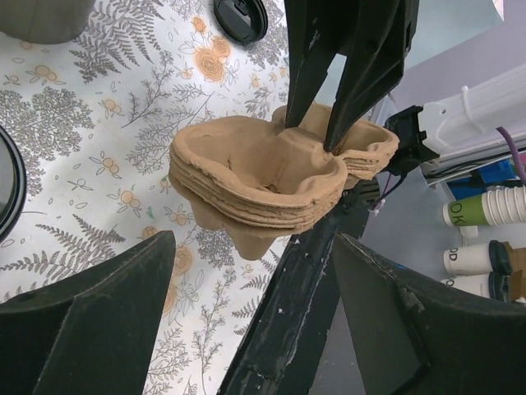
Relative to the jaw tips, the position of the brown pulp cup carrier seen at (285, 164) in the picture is higher.
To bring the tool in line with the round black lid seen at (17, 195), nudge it left.
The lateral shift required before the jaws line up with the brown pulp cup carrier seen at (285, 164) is 0.023m right.
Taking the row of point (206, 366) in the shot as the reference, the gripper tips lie above it.
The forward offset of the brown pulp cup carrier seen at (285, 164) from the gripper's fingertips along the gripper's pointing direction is 0.094m.
